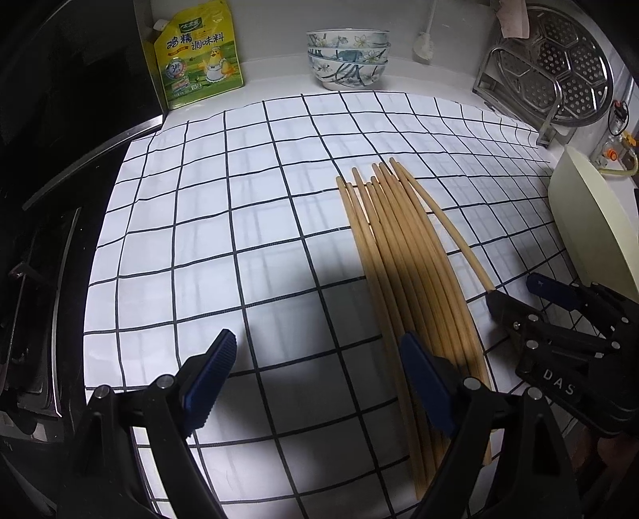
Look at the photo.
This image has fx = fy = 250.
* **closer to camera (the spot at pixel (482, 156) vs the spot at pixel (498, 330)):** spot at pixel (498, 330)
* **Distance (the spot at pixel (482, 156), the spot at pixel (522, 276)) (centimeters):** 17.4
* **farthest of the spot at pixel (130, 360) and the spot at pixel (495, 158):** spot at pixel (495, 158)
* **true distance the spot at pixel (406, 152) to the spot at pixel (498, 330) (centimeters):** 18.7
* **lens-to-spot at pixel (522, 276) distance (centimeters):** 15.9
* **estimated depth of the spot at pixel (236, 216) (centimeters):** 17.1
